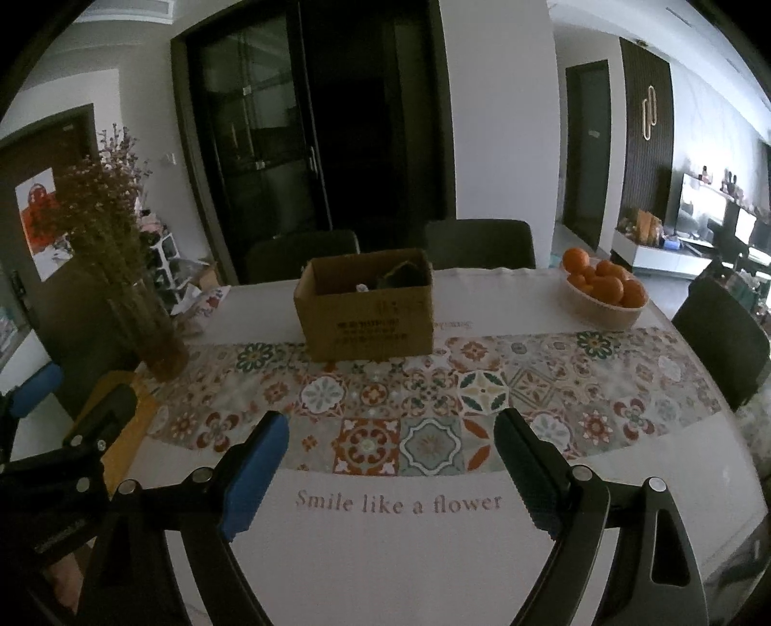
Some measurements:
For a 5 inches opening, is the brown cardboard box at 346,324 narrow enough? nope
